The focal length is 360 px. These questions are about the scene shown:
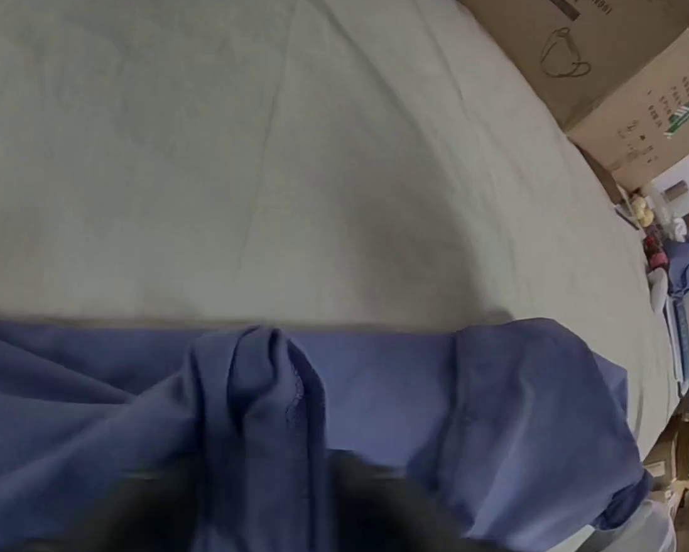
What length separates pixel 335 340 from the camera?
0.17 m

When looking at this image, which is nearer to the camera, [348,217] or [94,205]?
[94,205]

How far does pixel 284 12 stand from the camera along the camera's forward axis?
30.0cm

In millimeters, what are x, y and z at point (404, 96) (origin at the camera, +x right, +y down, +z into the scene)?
(64, -171, 318)

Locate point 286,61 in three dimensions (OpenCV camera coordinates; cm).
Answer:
(-3.9, -17.7, 25.8)

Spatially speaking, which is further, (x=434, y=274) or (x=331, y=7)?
(x=331, y=7)

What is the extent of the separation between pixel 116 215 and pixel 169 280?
44 mm

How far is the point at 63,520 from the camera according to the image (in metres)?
0.07

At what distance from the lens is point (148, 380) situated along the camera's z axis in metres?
0.12

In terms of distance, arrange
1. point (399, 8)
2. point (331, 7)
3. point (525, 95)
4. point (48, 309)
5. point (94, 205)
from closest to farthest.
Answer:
point (48, 309), point (94, 205), point (331, 7), point (399, 8), point (525, 95)

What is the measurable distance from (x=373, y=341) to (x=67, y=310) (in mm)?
149

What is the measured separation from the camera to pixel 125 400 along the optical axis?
0.11m

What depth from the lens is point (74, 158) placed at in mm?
144

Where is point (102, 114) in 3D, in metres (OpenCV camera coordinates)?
(-0.136, -0.099, 0.162)

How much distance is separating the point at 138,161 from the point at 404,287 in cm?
17.0

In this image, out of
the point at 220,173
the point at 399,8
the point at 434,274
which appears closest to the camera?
the point at 220,173

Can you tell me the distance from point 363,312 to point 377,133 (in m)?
0.15

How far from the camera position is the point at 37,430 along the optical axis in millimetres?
87

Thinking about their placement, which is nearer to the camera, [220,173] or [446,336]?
[220,173]

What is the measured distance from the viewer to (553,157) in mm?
502

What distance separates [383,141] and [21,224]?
24.8cm

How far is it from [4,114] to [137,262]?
0.14 meters

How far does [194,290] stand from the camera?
15.4 cm
